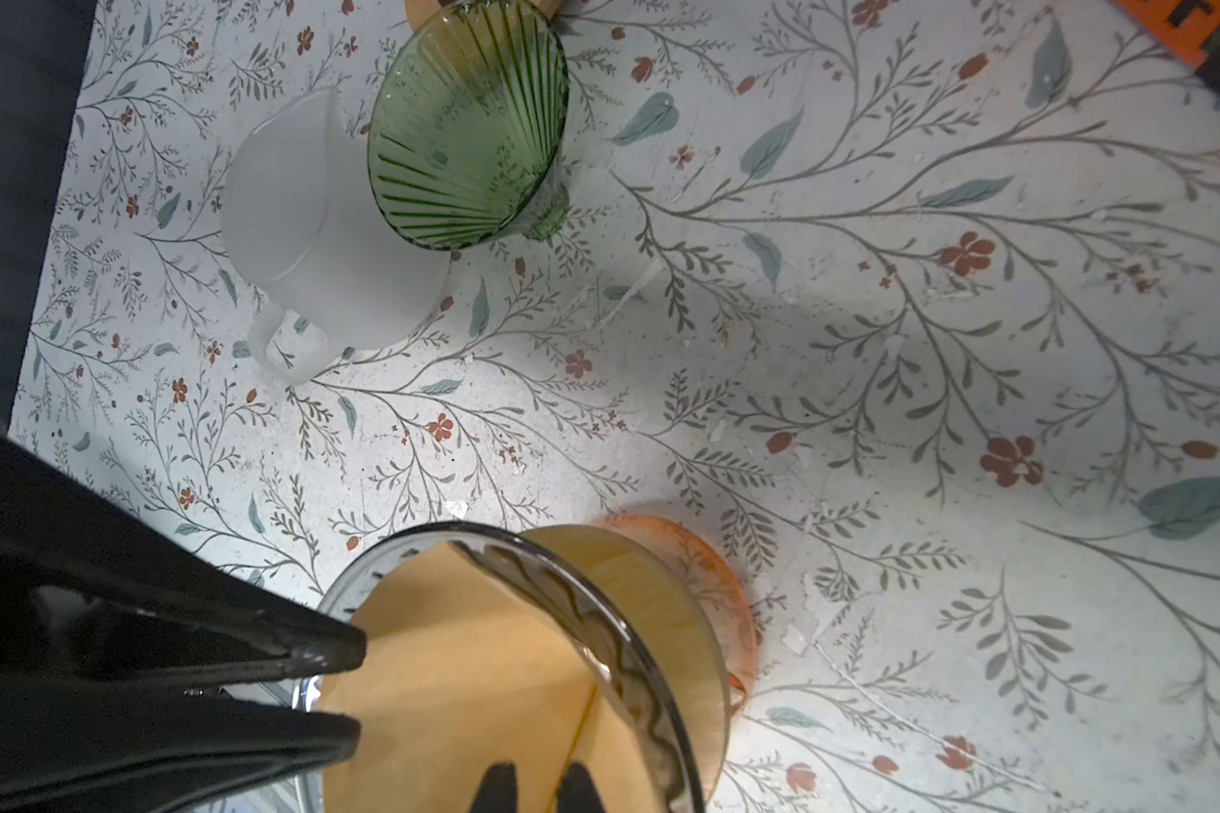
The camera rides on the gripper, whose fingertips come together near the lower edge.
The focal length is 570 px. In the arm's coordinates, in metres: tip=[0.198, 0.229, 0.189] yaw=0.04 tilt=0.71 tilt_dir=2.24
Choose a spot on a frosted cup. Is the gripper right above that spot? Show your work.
Frosted cup: pixel (310, 241)
Going straight down, the gripper lands at: (707, 627)
Offset right in the picture ≈ -0.156 m
Offset up in the picture ≈ 0.162 m
Picture right, in the arm's axes = (cos(yaw), sin(yaw)) = (cos(0.04), sin(0.04)) = (0.999, 0.040)
Picture up, in the arm's axes = (-sin(yaw), cos(yaw)) = (-0.040, 0.999)
Move = offset right × picture right + offset up × picture up = -0.156 × (0.999, 0.040) + 0.162 × (-0.040, 0.999) = (-0.162, 0.156) m
Goal = tip + move = (0.198, 0.229) + (-0.162, 0.156) = (0.036, 0.385) m
Length of the move = √((-0.162)² + 0.156²) = 0.225 m
Lined up (within 0.02 m)? 0.225 ≥ 0.02, so no
